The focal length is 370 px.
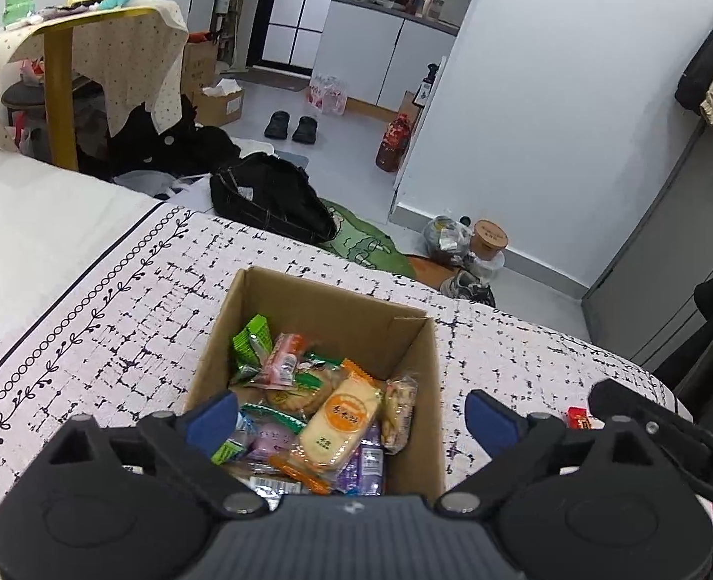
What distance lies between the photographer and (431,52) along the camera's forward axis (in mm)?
1961

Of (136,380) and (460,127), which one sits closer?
(136,380)

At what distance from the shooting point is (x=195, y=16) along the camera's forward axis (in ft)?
6.229

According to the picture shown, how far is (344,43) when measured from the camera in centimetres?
203.9

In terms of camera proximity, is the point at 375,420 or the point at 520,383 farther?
the point at 520,383

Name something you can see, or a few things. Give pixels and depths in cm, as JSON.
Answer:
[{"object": "bedspread", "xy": [106, 321], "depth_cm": 30.9}, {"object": "box", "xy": [408, 371], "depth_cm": 30.0}]

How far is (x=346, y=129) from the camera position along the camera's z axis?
2.025 metres

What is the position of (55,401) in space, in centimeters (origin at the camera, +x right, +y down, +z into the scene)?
(-26.2, 9.4, 23.3)

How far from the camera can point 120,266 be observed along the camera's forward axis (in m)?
0.366

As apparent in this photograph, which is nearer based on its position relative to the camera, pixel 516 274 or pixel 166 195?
pixel 166 195

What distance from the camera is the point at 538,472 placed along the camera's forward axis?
7.1cm

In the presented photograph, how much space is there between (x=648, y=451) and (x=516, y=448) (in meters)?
0.037

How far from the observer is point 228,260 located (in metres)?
0.413

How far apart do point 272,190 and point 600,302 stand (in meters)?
1.338

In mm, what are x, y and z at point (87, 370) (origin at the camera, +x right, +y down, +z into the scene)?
(-244, 71, 266)

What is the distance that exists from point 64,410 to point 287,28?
123.65 inches

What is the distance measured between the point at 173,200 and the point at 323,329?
887 millimetres

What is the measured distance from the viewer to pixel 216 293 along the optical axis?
376 millimetres
